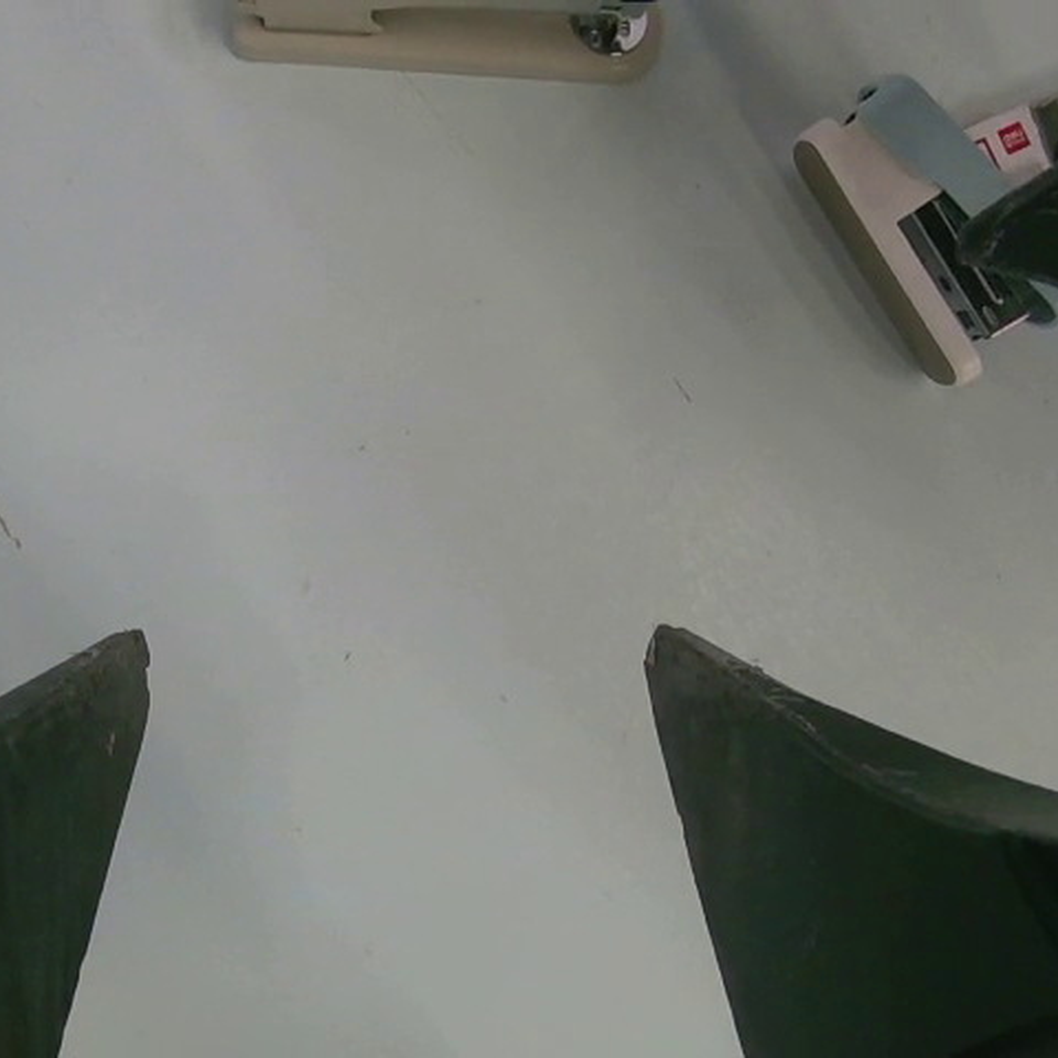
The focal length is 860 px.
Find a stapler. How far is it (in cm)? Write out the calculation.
Location: (492, 38)
Opposite edges: (232, 41), (660, 41)
Span in the image = 660 - 232 = 428 px
Physical span ≈ 15.3 cm
Distance = focal length × physical span / span in the image = 860 × 15.3 / 428 = 30.7 cm
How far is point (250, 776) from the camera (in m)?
0.287
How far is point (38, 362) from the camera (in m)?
0.285
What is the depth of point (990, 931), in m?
0.062
